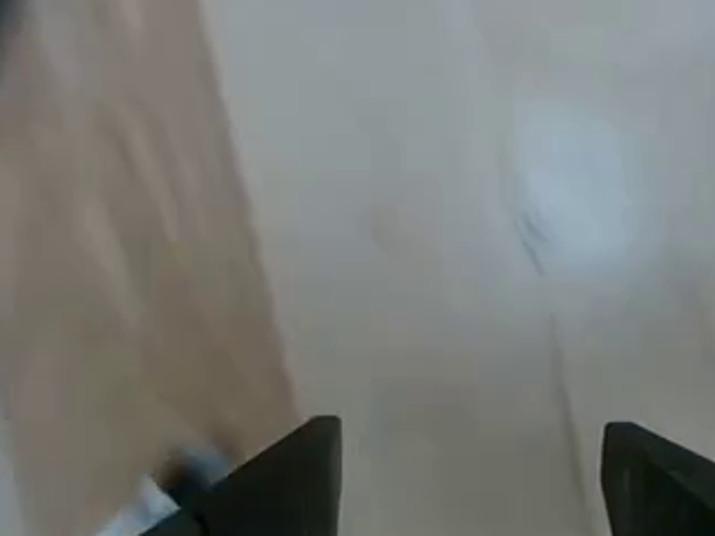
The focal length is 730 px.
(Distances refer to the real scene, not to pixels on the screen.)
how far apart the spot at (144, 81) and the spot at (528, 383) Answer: about 7.8cm
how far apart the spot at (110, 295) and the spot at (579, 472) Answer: about 8.2cm
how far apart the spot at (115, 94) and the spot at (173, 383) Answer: about 4.6cm
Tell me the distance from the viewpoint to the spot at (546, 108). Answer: about 11.8cm
